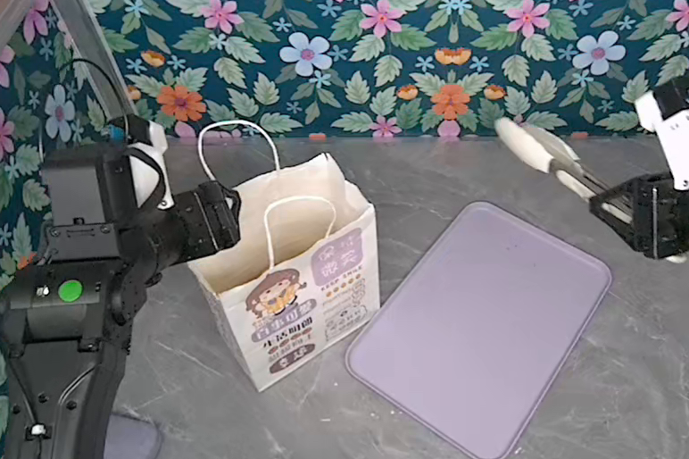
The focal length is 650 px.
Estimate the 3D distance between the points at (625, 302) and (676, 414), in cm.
18.0
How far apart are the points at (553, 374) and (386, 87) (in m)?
0.573
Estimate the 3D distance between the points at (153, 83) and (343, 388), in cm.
64.7
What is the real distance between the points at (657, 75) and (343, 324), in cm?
70.1
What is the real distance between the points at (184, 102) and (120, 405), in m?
0.549
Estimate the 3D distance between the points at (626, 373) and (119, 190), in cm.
73.5
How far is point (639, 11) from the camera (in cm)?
105.9
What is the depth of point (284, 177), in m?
0.843
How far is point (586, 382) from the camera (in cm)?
93.9
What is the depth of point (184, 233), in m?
0.615
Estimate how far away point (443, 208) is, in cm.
113.8
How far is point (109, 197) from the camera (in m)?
0.511
